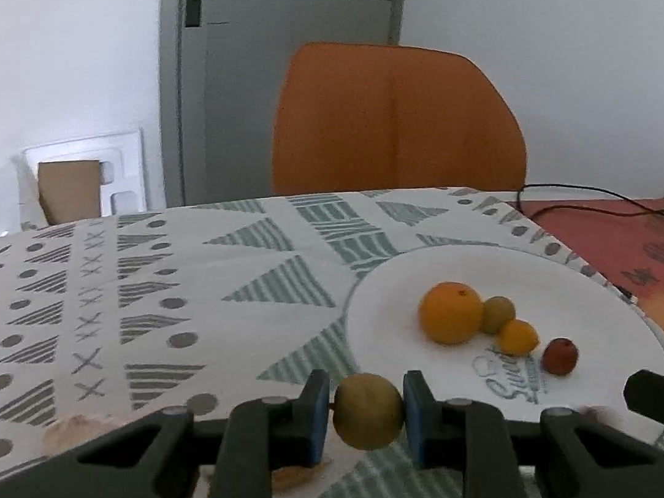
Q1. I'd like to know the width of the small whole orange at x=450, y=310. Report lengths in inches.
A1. About 1.6 inches.

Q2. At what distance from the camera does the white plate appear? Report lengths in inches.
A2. About 12.7 inches.

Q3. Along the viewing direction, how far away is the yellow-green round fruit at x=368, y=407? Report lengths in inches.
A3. About 5.1 inches.

